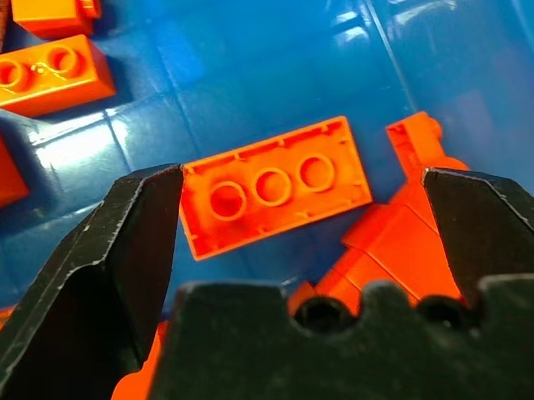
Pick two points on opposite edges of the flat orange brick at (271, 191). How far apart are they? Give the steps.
Real size ≈ 3.0 cm
Endpoints: (256, 143), (284, 231)
Size in pixels = √((284 − 256)² + (231 − 143)²) = 92 px
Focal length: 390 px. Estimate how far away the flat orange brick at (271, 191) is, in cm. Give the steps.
Distance from the camera = focal length × real size ÷ size in pixels = 390 × 3.0 ÷ 92 = 12.7 cm
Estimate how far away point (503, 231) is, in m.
0.07
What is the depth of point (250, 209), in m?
0.13
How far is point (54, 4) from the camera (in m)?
0.12
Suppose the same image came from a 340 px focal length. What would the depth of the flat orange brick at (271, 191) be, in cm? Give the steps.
Distance from the camera = focal length × real size ÷ size in pixels = 340 × 3.0 ÷ 92 = 11.1 cm
